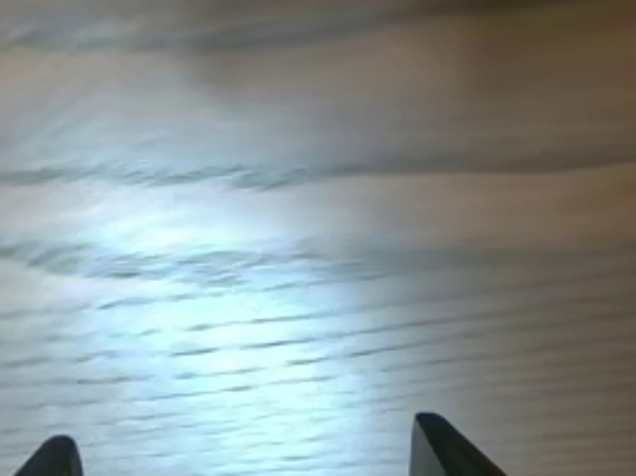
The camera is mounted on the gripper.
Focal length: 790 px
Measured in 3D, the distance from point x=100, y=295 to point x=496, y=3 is 89 millimeters.
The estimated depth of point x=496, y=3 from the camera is 128 millimeters.
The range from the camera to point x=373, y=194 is 143 millimeters.
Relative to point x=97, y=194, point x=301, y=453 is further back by 33 millimeters.
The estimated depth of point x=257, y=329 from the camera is 156 millimeters.
